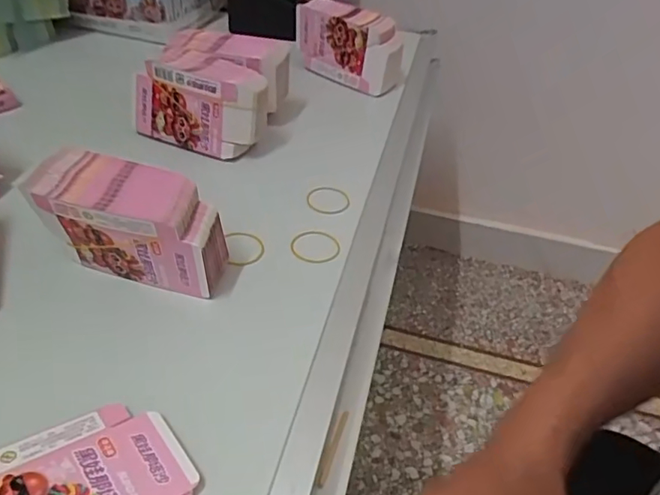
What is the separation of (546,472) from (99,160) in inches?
14.90

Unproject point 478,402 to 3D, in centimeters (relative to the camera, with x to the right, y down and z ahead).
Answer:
(32.8, 34.2, 120.2)

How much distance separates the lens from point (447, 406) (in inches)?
46.70

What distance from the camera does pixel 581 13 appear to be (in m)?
0.654

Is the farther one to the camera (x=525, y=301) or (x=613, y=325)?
(x=525, y=301)

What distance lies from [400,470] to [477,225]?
2.624 ft

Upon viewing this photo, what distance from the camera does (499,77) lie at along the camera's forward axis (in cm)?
68.9

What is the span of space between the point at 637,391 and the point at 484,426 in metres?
0.849

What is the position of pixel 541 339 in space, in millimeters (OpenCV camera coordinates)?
(532, 232, 1378)

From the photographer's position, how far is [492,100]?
710 mm

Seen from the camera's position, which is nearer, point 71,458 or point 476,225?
point 71,458

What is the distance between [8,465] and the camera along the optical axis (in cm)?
30.5

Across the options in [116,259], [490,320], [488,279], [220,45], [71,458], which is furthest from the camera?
[488,279]

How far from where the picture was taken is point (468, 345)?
4.407 ft

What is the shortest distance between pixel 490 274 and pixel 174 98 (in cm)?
122.5

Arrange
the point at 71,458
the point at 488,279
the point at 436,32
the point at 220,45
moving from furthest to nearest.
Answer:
the point at 488,279
the point at 436,32
the point at 220,45
the point at 71,458

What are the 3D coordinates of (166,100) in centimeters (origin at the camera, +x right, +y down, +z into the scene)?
(-17.8, -16.0, 58.5)

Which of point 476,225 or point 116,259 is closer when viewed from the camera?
point 116,259

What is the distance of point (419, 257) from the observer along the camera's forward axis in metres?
1.612

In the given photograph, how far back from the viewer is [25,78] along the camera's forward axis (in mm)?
803

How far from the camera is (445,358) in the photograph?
4.286 ft

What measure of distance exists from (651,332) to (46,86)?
0.839 metres

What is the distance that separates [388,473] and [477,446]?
20.5cm
